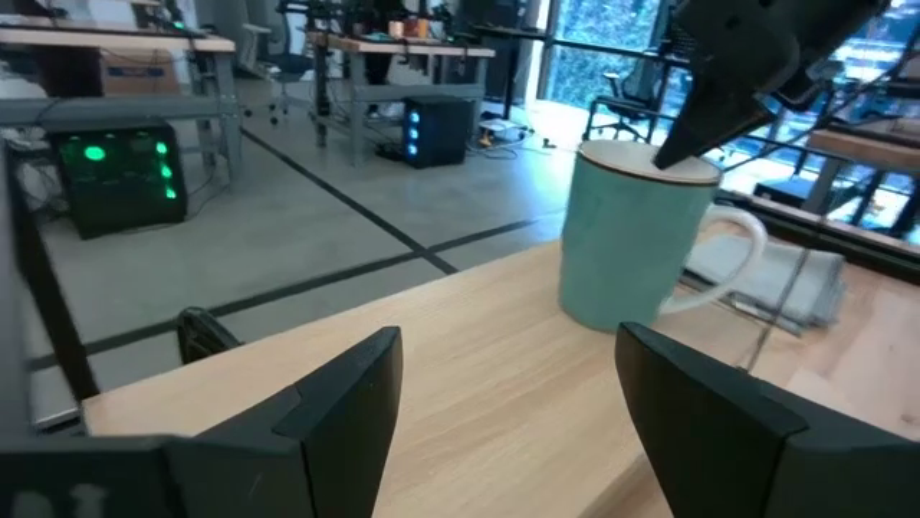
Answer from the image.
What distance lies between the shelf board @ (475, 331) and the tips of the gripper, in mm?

219

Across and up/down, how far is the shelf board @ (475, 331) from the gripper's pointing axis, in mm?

left by 4 and down by 101

